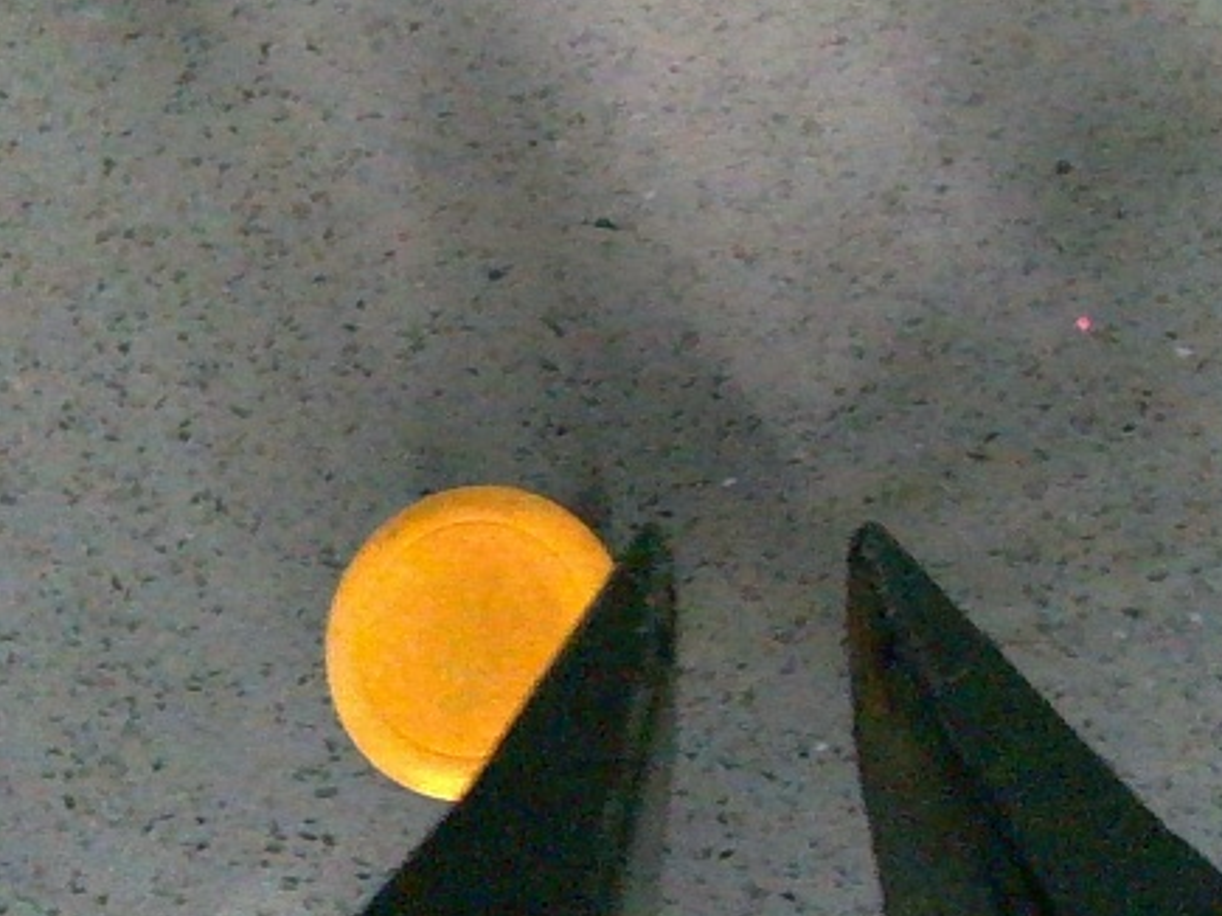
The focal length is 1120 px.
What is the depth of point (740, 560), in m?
0.213
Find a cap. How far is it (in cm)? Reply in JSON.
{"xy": [439, 636], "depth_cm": 14.7}
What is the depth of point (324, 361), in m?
0.233
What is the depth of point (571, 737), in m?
0.072
